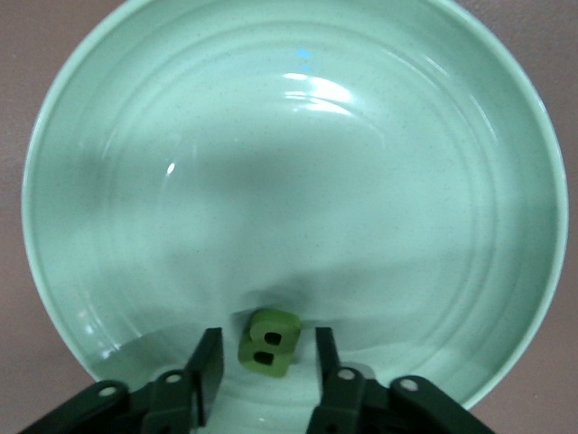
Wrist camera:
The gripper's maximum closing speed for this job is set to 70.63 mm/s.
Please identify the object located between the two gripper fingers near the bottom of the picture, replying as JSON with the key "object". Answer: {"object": "small green block with two dark holes"}
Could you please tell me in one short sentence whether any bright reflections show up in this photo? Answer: Yes, there are bright white glare spots on the glossy surface, most noticeably above the centre.
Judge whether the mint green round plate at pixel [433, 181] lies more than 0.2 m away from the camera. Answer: Nope
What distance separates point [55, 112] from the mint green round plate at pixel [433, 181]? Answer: 0.141 m
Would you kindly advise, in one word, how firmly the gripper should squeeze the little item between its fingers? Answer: Gently
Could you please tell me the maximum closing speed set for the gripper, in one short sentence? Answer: The maximum closing speed is set to 70.63 mm/s.
